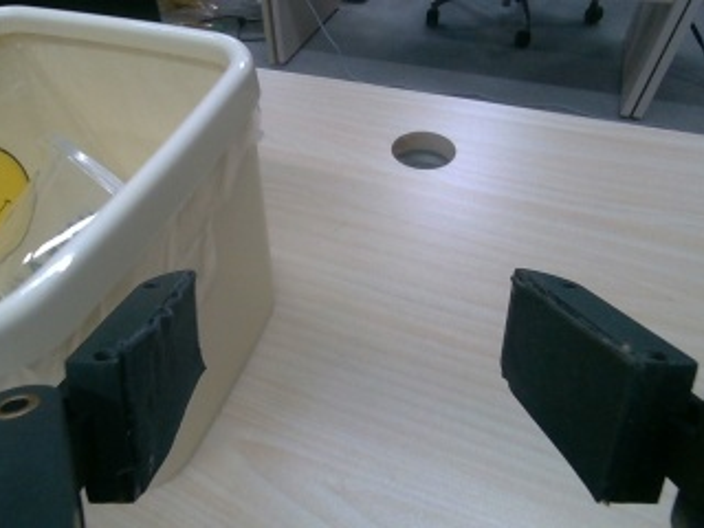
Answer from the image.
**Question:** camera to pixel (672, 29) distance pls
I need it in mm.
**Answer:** 1392 millimeters

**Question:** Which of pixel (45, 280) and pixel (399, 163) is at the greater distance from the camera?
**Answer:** Pixel (399, 163)

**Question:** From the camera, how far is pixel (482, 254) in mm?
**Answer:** 319 millimeters

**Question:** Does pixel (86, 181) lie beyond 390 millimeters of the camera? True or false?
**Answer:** False

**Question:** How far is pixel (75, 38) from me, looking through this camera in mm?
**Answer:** 215 millimeters

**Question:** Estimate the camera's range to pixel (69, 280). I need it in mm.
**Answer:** 117 millimeters

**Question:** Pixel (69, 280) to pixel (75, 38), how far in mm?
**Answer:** 160 millimeters

